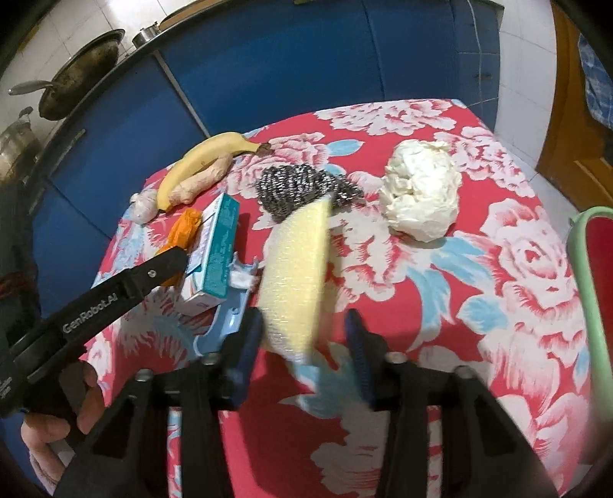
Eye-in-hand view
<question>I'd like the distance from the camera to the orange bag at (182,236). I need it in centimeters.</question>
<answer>15.8 centimeters or so.</answer>
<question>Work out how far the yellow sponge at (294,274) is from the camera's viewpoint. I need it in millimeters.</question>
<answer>Maybe 120 millimeters.</answer>
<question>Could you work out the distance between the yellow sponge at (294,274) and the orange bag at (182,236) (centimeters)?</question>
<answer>Straight line: 9.7 centimeters.</answer>
